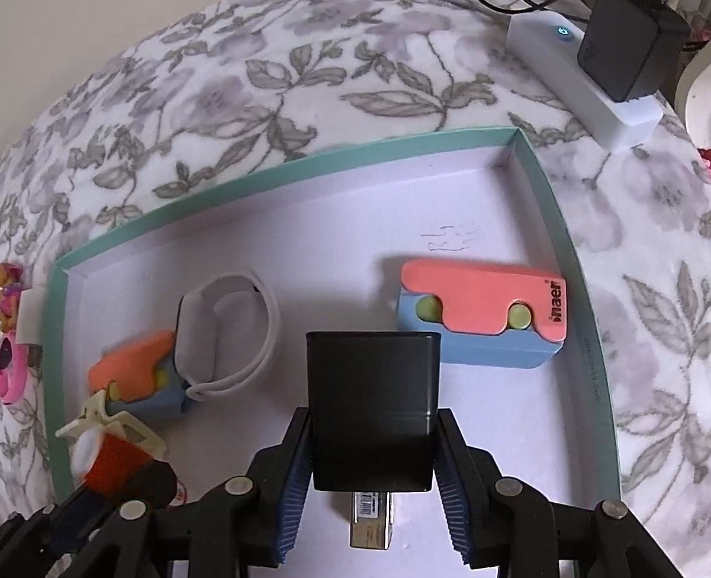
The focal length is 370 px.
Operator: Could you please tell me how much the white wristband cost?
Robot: I can't tell from the photo.
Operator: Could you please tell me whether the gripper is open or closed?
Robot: Closed around a black block
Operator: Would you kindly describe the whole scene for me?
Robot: A shallow tray with a white inside and a teal rim sits on a floral-print fabric, holding a white wristband, coral-and-blue items and some other small things. Dark gripper fingers reach in from the bottom, with a black block between them. A white power strip with a black adapter plugged in lies outside the tray at the upper right.
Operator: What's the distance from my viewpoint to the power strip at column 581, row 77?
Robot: Roughly 16.0 centimeters.
